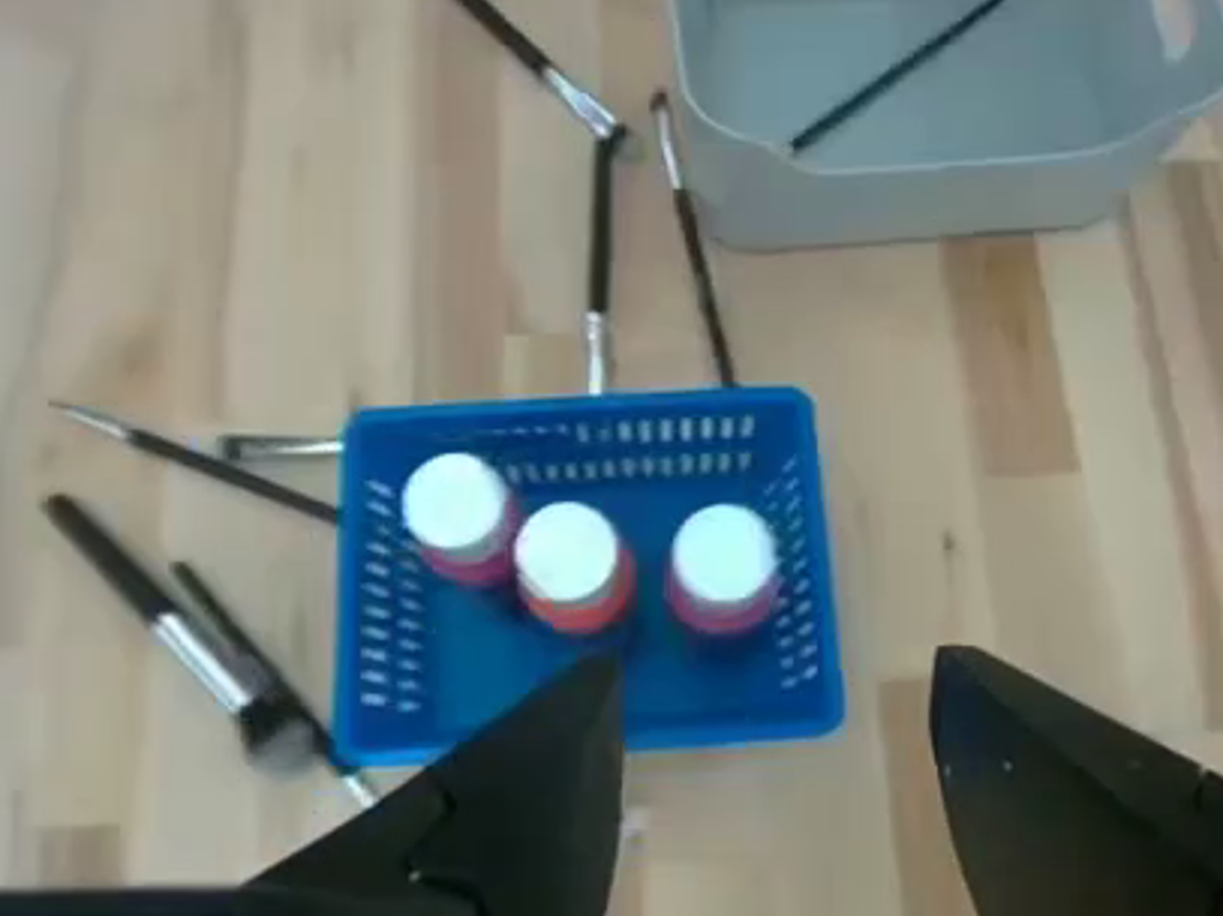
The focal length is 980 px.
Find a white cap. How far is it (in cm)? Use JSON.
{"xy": [728, 545], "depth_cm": 26.1}
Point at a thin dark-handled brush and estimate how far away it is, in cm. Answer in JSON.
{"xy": [933, 46], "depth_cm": 42.8}
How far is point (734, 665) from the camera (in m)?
0.353
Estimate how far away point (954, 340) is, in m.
0.394
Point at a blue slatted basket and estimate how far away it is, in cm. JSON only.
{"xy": [653, 454], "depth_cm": 35.0}
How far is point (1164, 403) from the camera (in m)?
0.388
